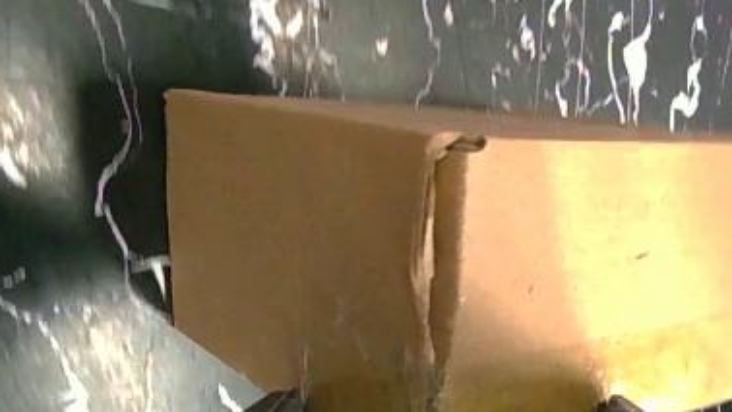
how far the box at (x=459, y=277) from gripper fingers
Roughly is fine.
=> 44 millimetres
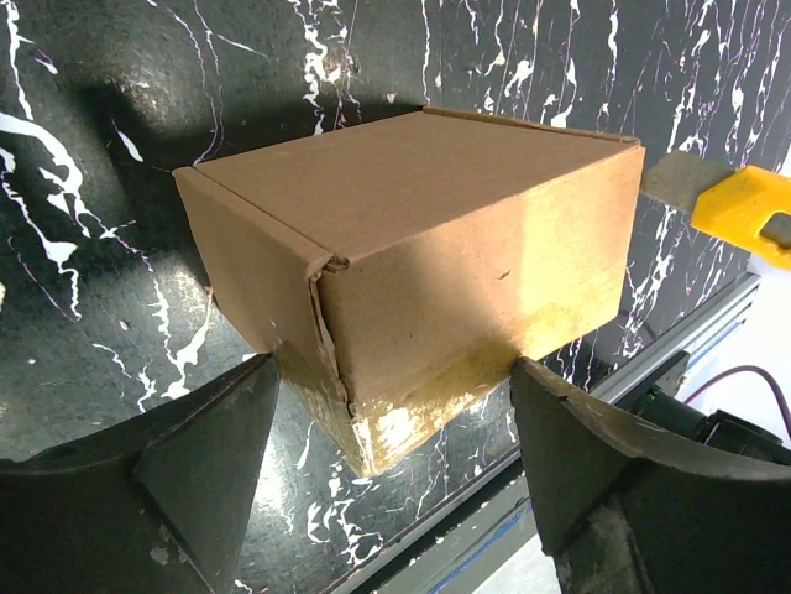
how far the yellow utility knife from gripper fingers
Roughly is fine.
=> 108 millimetres
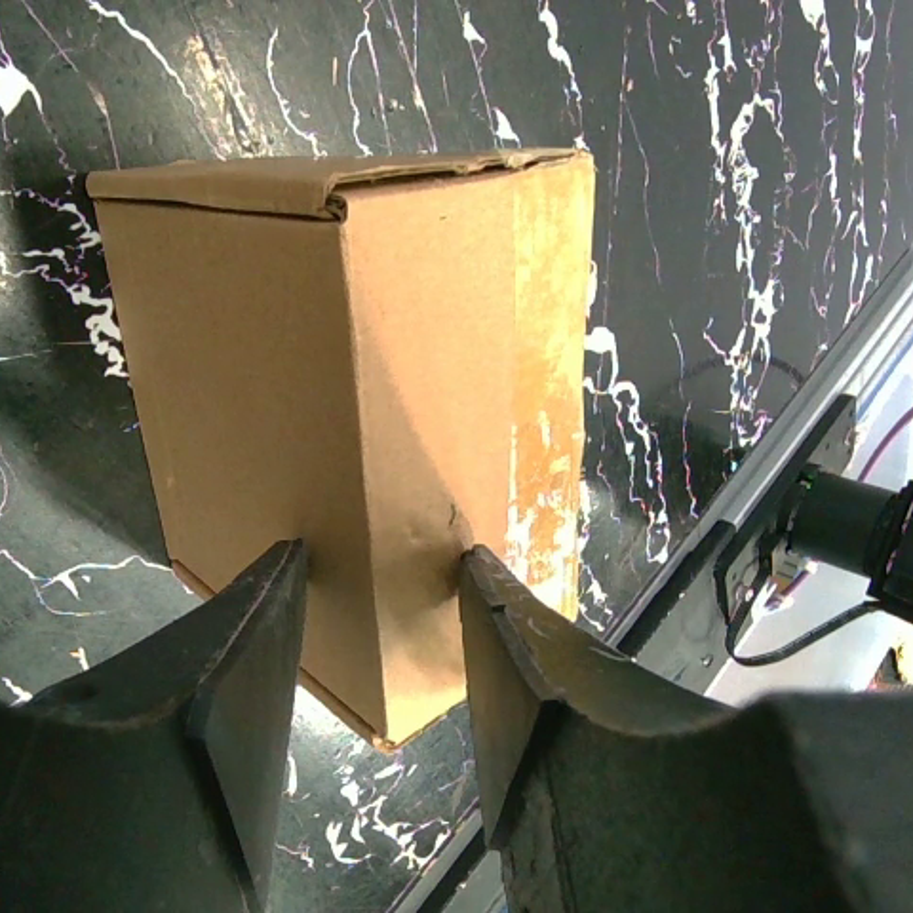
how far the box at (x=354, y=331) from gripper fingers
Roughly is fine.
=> 53 millimetres
